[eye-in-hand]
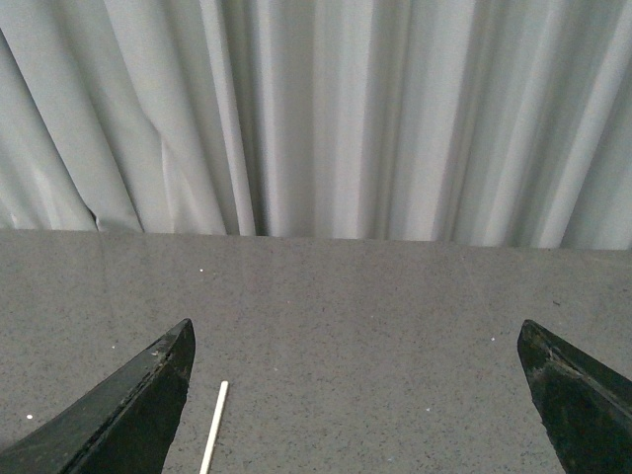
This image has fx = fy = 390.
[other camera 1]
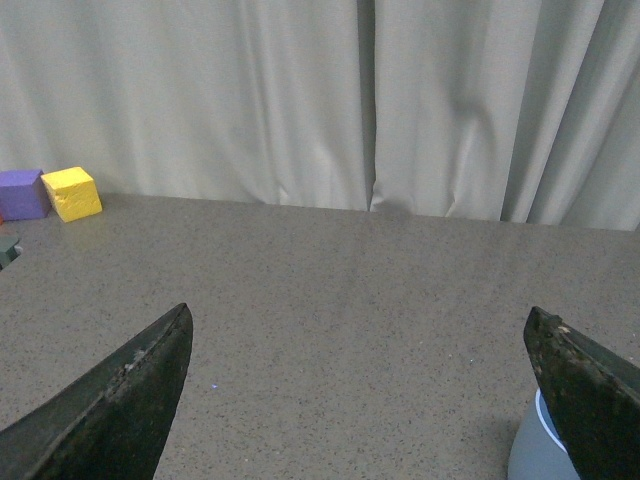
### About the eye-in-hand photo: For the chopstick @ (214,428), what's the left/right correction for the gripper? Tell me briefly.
Roughly 10.8cm to the left for the chopstick @ (214,428).

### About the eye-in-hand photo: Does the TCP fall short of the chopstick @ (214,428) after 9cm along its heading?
yes

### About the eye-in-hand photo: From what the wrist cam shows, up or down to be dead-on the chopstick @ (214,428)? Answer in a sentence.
Nudge it down.

